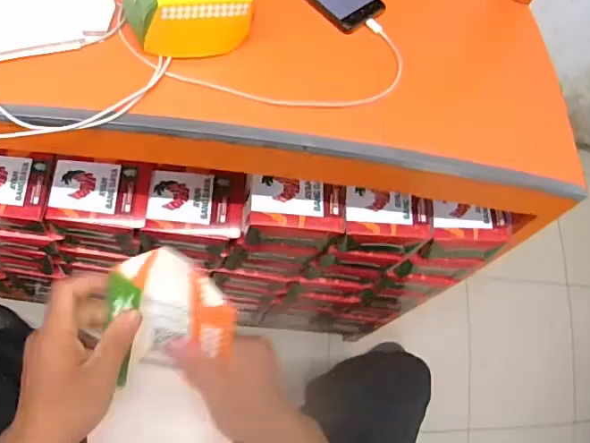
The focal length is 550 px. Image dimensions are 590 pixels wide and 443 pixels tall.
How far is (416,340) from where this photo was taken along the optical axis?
1334mm

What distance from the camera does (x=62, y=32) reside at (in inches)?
18.16

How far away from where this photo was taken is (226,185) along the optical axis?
0.674m

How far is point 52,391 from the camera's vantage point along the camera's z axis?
347mm
